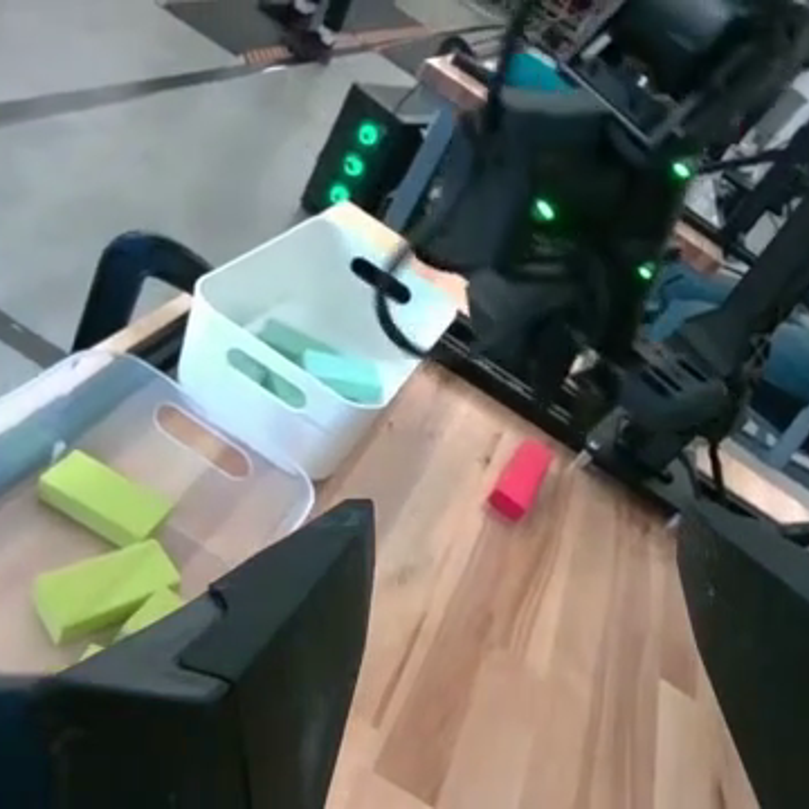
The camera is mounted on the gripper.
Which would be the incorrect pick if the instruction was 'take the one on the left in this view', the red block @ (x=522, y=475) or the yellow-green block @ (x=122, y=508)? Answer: the red block
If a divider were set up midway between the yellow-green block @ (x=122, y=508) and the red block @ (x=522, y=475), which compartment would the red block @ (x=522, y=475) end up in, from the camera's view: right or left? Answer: right
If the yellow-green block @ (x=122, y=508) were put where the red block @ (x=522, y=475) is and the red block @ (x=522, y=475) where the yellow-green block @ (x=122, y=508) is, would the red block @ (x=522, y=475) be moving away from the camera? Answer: no
